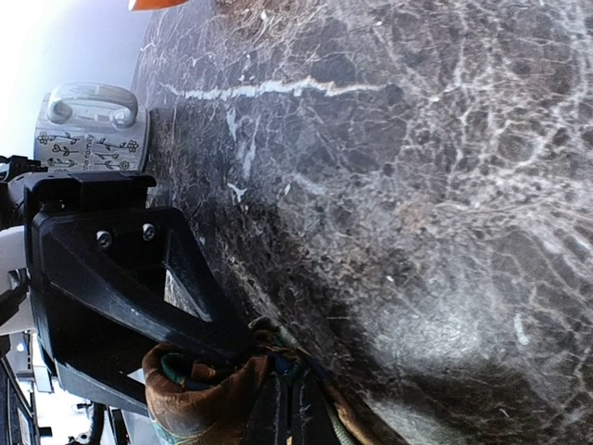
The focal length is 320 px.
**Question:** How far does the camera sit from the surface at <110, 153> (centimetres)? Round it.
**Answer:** 27 centimetres

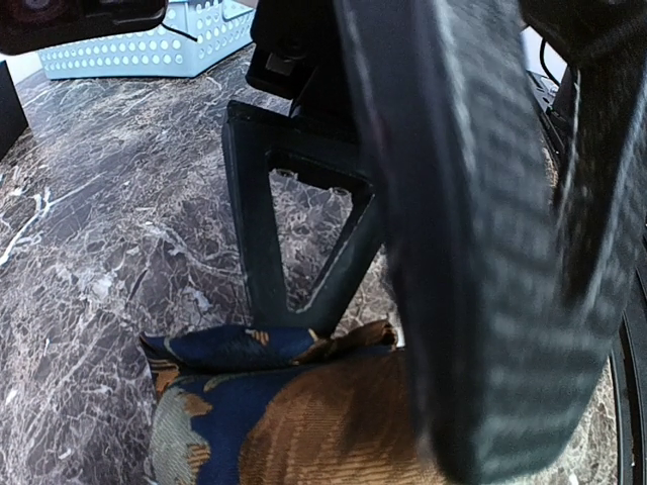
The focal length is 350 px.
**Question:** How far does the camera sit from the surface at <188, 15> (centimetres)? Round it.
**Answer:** 25 centimetres

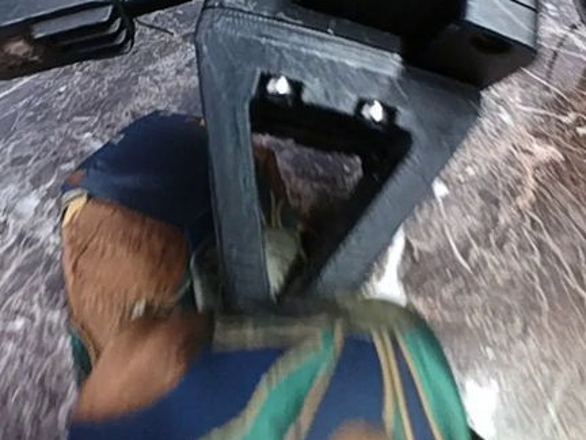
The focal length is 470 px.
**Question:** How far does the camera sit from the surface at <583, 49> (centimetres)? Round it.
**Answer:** 26 centimetres

